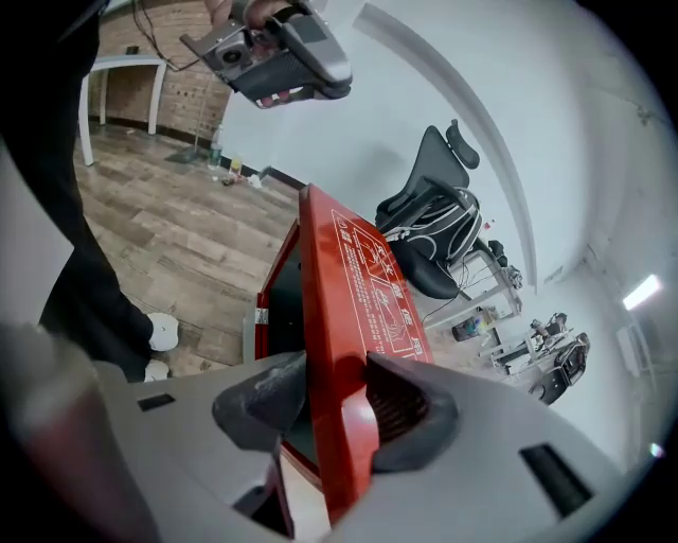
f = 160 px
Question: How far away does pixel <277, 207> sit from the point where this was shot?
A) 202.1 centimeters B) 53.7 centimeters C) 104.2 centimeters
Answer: C)

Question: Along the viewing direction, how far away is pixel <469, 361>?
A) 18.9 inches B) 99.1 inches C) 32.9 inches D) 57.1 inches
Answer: D)

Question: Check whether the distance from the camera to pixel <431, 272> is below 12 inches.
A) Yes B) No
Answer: B)

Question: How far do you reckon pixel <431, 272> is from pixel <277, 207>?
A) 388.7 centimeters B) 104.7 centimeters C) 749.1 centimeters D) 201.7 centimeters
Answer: B)

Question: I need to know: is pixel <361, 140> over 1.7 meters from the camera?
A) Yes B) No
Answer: B)

